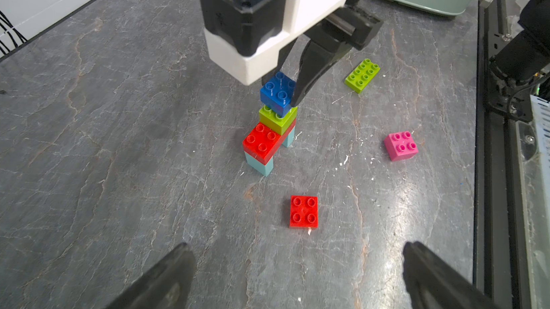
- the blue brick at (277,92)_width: 3.0 centimeters
